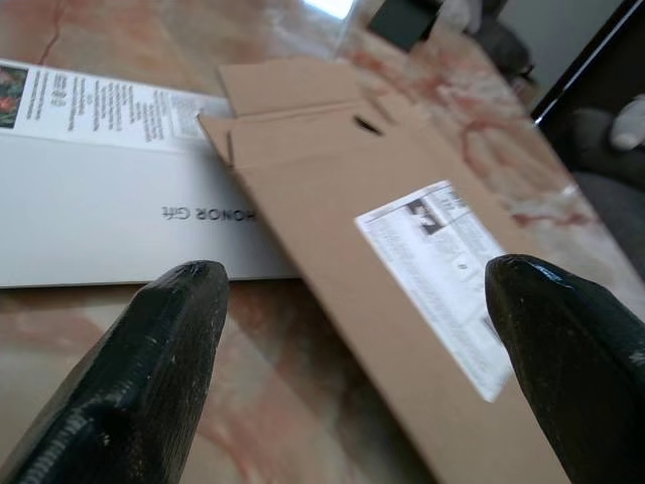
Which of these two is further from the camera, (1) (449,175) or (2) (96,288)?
(1) (449,175)

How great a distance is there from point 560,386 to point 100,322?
0.486 feet

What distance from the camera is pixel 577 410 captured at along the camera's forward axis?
2.73 inches

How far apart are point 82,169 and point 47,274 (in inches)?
2.09

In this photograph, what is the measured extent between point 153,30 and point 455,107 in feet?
1.081

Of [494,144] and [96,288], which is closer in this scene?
[96,288]

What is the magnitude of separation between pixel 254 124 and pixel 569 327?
7.21 inches

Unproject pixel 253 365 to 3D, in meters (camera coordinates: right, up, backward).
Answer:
(-0.029, -0.050, -0.164)

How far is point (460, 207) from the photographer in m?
0.257

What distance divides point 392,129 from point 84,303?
0.217 meters

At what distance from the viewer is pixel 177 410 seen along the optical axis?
0.068 metres

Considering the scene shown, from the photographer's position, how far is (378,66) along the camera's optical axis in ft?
1.531

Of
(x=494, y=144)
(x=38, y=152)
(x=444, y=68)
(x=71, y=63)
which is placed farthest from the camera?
(x=444, y=68)

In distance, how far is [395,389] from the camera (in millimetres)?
156

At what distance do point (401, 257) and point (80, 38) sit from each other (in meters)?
0.244

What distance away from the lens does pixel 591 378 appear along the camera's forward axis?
6.5 centimetres

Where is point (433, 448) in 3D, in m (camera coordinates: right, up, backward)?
(0.040, -0.077, -0.151)

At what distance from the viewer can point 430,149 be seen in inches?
11.66

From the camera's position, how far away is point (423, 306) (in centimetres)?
18.7

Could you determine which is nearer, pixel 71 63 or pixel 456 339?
pixel 456 339

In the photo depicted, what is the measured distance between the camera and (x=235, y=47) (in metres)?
0.337

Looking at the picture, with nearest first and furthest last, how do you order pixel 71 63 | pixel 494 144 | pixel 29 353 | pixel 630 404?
pixel 630 404, pixel 29 353, pixel 71 63, pixel 494 144

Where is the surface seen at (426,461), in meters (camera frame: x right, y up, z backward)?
(0.037, -0.081, -0.149)
